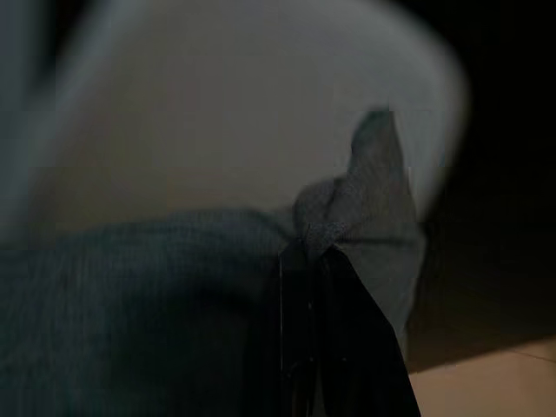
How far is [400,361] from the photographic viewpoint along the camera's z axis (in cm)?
6.5

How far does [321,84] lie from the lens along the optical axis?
22.7 cm

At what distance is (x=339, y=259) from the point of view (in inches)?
3.51

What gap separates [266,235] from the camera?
113 millimetres
